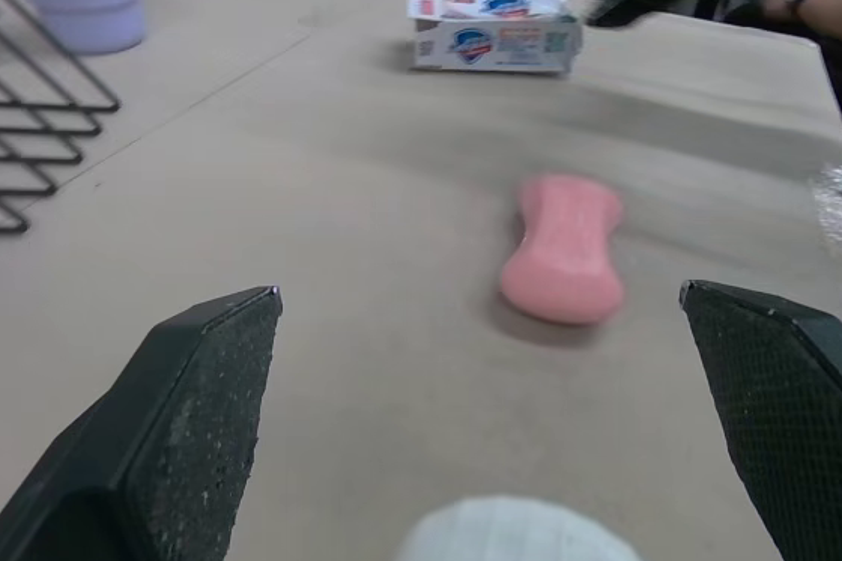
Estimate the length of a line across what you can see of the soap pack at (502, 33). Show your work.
Actual size ~ 12.1 cm
Opposite edges: (415, 29), (582, 38)
Apparent size = sqrt((582 - 415)**2 + (38 - 29)**2) = 167 px
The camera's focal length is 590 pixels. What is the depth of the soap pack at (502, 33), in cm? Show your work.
Distance = focal length * actual size / apparent size = 590 * 12.1 / 167 = 42.7 cm
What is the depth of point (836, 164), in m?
0.39
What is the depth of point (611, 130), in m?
0.40
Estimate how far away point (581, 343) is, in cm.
24.2
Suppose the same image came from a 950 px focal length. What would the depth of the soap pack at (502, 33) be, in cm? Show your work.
Distance = focal length * actual size / apparent size = 950 * 12.1 / 167 = 68.8 cm
